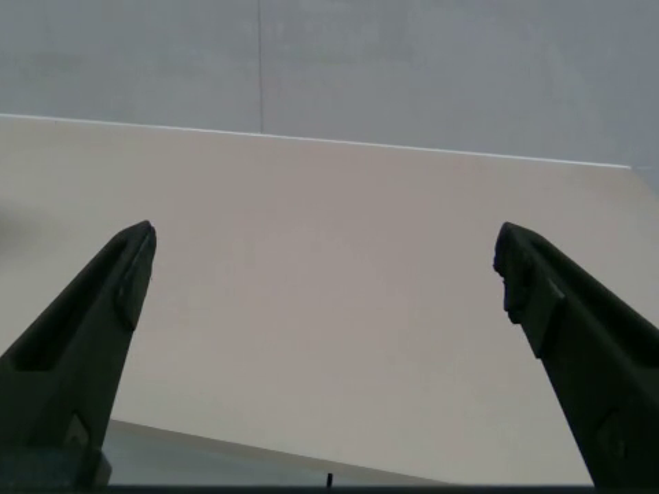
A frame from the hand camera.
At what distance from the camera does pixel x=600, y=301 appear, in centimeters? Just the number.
9.1
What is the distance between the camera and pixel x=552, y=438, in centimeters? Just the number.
34.2
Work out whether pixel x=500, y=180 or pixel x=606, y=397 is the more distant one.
pixel x=500, y=180
